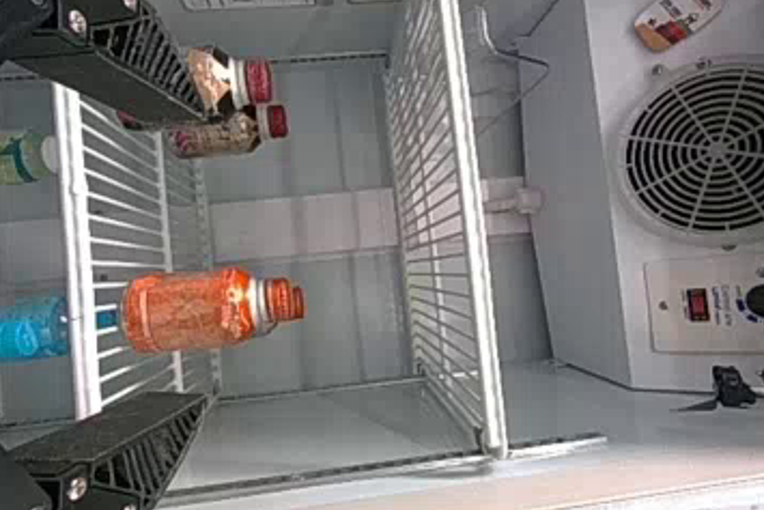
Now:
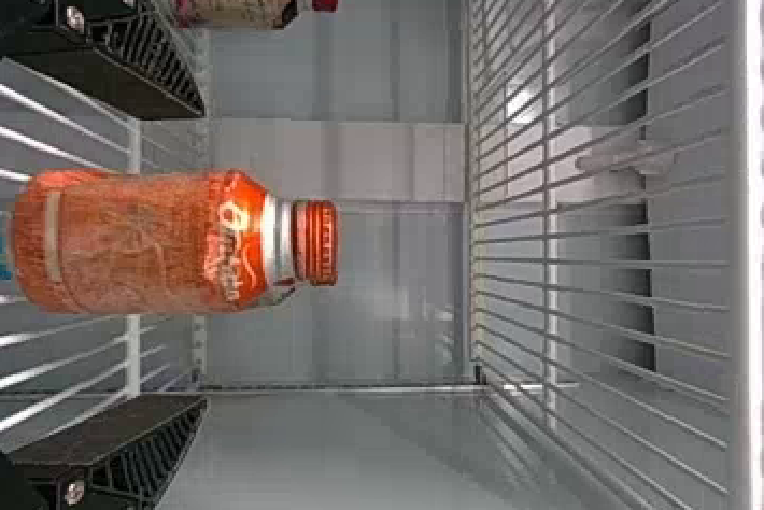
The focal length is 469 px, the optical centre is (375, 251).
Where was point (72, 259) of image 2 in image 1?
[155, 325]
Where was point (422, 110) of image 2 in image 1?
[362, 180]
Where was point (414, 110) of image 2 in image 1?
[356, 181]
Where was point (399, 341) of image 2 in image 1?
[362, 351]
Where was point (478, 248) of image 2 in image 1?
[411, 278]
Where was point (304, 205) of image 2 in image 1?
[270, 281]
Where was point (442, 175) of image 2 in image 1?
[380, 227]
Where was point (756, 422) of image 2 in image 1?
[488, 370]
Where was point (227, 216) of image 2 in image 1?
[230, 295]
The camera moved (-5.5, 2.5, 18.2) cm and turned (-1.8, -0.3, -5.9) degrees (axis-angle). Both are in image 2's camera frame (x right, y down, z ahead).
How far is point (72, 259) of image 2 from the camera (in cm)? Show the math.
Same point in image 1: (155, 325)
Lens distortion: small
With the camera's turn undone = (155, 325) rotated by (1.8, 0.3, 5.9) degrees = (153, 287)
Disparity in x = 153 − 72 = 81 px
Pixels from centre = 153 − 375 = -222 px
Depth = (focal length × move right − pixels from centre × move ahead) ÷ disparity = (469 × (-5.5) − (-222) × 18.2) ÷ 81 = (-2579.5 − (-4040.4)) ÷ 81 = 1460.9 ÷ 81 = 18.0 cm
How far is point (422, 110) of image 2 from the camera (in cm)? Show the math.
Same point in image 1: (362, 180)
Lens distortion: small
With the camera's turn undone = (362, 180) rotated by (1.8, 0.3, 5.9) degrees = (373, 164)
Disparity in y = 164 − 110 = 54 px
Pixels from centre = 164 − 251 = -87 px
Depth = (focal length × move down − pixels from centre × move ahead) ÷ disparity = (469 × 2.5 − (-87) × 18.2) ÷ 54 = (1172.5 − (-1583.4)) ÷ 54 = 2755.9 ÷ 54 = 51.0 cm
